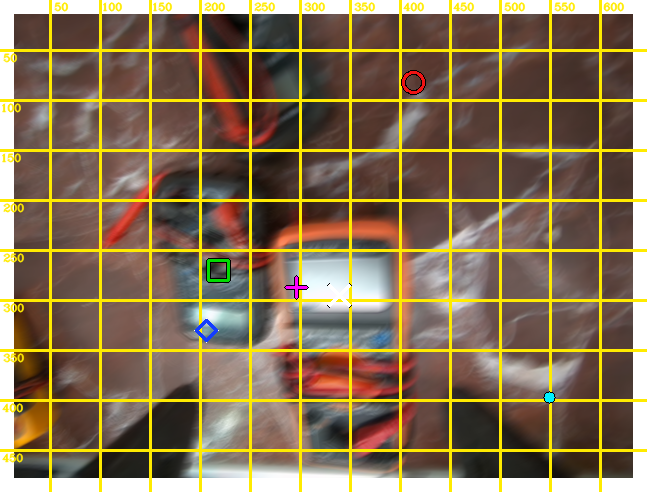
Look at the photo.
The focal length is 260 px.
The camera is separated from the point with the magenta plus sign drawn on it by 0.16 m.
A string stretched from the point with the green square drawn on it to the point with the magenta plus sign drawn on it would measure 0.05 m.
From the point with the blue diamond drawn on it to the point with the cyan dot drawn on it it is 0.26 m.
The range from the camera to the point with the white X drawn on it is 0.16 m.
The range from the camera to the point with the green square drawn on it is 0.17 m.
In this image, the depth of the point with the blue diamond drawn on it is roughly 0.19 m.
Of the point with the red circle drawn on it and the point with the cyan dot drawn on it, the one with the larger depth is the point with the cyan dot drawn on it.
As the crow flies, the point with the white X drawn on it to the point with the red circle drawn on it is 0.13 m.
